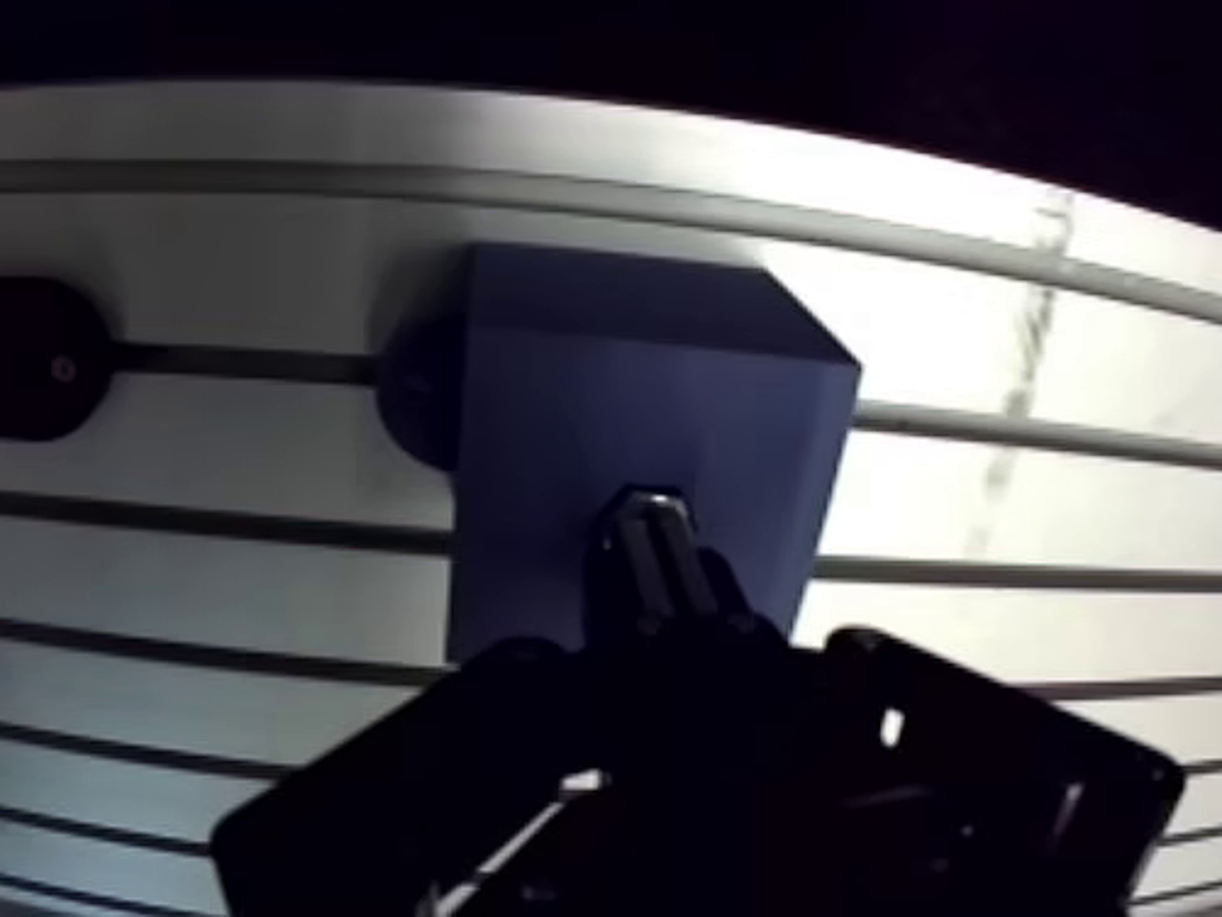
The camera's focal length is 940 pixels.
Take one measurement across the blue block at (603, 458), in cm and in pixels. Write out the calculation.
Physical span ≈ 7.3 cm
Edges: (460, 452), (836, 468)
Span in the image = √((836 - 460)² + (468 - 452)²) = 376 px
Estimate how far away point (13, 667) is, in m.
0.291
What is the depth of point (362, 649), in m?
0.282
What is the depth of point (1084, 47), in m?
0.196
